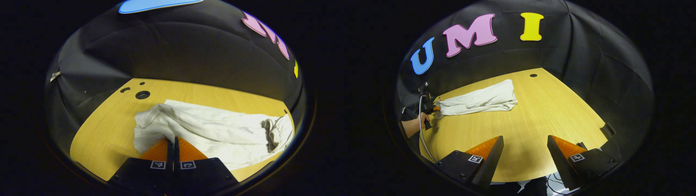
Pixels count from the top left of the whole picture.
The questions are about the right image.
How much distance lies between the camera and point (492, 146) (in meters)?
0.104

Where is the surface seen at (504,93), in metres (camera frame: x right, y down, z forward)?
(-0.092, -0.037, 0.437)

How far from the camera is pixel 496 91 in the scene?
0.454 metres

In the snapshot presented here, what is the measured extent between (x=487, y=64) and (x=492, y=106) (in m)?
0.380

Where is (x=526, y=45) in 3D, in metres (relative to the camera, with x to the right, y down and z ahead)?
(0.030, -0.439, 0.511)

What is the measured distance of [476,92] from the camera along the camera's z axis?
48.3cm

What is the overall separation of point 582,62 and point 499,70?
685 millimetres

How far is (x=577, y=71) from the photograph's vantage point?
1.968 feet

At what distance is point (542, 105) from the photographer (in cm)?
39.3

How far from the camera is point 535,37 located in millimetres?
452

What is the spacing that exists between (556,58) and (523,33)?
0.366 meters

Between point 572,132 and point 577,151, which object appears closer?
point 577,151

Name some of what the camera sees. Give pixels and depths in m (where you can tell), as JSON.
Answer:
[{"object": "trousers", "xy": [484, 99], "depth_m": 0.426}, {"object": "notch", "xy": [609, 130]}]

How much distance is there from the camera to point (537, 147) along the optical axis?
0.252m

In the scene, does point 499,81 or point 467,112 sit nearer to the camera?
point 467,112

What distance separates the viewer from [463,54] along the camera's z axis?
1.356ft

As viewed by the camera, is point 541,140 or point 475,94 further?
point 475,94

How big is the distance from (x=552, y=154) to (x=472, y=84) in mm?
759
